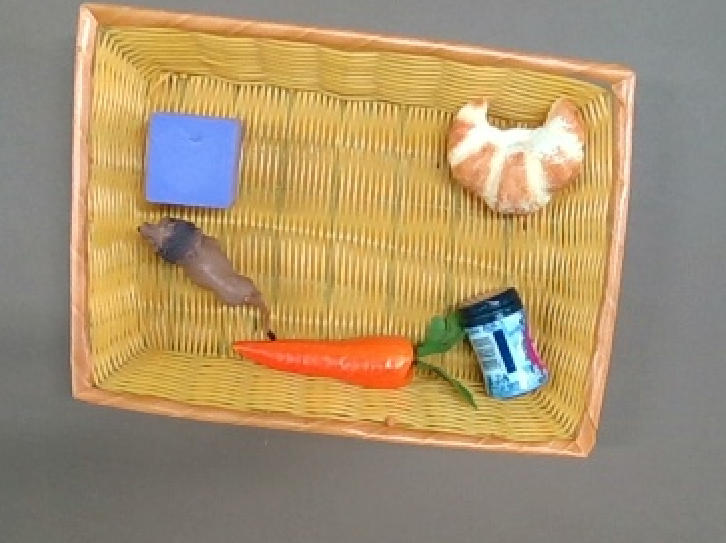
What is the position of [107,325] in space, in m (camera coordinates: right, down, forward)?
(-0.192, 0.041, 0.580)

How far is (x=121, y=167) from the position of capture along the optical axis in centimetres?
58.4

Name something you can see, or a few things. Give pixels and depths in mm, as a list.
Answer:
- yellow tray (89, 205): 553 mm

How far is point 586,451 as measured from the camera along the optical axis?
581mm

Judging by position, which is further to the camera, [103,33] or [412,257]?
[412,257]

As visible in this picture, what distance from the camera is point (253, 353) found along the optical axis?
611 millimetres

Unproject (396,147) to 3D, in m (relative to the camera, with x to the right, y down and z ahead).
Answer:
(0.026, -0.097, 0.618)

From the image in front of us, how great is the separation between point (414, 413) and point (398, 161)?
198mm

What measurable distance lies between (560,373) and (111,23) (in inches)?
16.46

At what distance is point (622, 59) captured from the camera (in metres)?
0.620

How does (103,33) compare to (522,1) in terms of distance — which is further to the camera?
(522,1)

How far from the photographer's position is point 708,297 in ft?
2.071

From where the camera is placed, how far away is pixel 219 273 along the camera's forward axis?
1.877ft

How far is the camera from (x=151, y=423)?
2.075ft

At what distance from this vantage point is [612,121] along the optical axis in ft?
1.856

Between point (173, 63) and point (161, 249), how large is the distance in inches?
5.61

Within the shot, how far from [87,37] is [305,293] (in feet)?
0.798

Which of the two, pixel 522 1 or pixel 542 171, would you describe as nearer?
pixel 542 171
